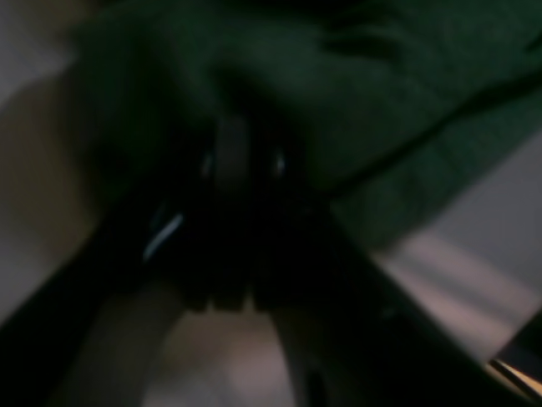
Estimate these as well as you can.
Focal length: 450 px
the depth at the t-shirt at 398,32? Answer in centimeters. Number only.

13.7

